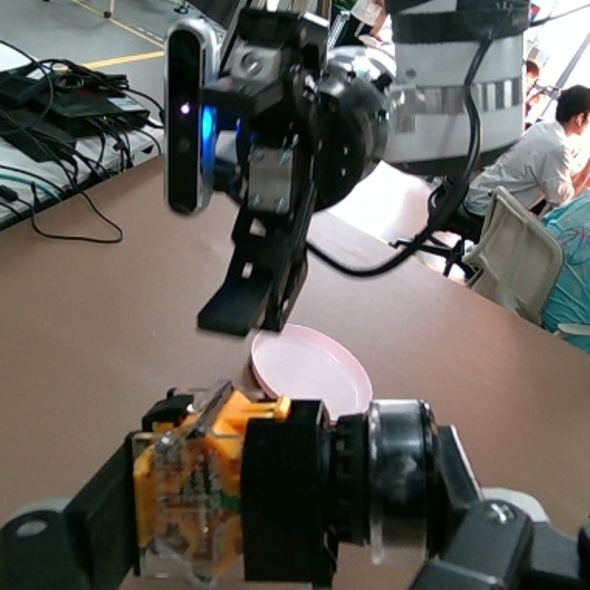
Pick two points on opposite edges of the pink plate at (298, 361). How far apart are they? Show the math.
Real size: about 18.5 cm
Edge pixels: (251, 346), (372, 394)
Apparent size = sqrt((372 - 251)^2 + (394 - 346)^2) = 130 px
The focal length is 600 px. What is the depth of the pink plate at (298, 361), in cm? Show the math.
Distance = focal length * real size / apparent size = 600 * 18.5 / 130 = 85.4 cm
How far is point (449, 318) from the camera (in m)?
1.222
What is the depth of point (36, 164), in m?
0.942
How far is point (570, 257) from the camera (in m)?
1.747
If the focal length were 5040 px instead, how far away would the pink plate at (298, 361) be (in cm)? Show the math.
Distance = focal length * real size / apparent size = 5040 * 18.5 / 130 = 717.2 cm
